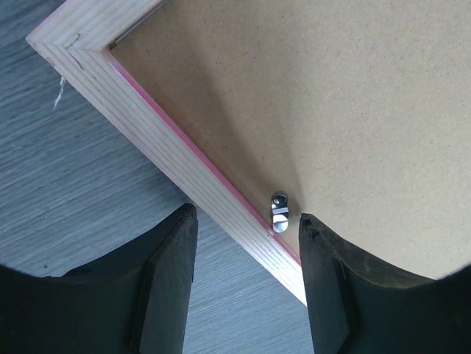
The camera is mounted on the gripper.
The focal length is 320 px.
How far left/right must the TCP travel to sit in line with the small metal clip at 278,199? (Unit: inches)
0.6 inches to the right
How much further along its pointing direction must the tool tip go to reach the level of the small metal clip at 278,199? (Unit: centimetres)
1.3 centimetres
